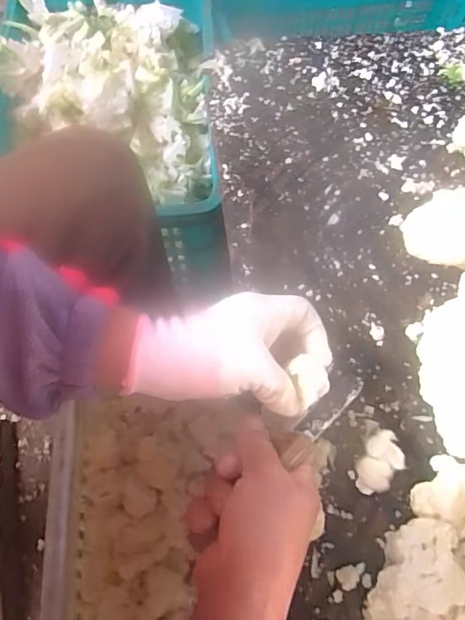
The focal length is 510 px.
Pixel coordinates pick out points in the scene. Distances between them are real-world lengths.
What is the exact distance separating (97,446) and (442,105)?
576 millimetres

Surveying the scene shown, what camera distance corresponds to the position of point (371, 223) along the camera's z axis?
0.528 meters

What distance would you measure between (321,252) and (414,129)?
224 mm

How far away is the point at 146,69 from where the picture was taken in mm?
801

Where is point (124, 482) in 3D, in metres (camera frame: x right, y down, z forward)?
(-0.109, 0.170, 0.551)

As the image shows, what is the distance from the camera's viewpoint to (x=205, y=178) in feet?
2.771

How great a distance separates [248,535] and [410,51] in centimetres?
64.5

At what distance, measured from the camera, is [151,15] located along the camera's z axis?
753 mm

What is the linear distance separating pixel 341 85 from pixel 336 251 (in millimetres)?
260

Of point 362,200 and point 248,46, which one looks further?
point 248,46

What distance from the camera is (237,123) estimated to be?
1.941 ft

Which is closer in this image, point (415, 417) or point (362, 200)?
point (415, 417)

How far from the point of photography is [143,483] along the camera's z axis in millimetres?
546

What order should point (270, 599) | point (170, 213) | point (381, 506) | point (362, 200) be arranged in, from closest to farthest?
point (270, 599), point (381, 506), point (362, 200), point (170, 213)

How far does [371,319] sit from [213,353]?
202 mm

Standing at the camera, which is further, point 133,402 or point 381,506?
point 133,402

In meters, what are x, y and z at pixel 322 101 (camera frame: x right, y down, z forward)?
(0.115, -0.266, 0.613)

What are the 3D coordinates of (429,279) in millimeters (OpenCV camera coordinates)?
(193, -32, 497)

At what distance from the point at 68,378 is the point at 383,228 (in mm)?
350

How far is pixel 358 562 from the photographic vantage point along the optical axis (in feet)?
1.324

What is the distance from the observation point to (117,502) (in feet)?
1.839

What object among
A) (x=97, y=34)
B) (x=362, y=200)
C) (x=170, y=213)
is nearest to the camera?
(x=362, y=200)

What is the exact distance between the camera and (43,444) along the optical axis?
0.788 meters
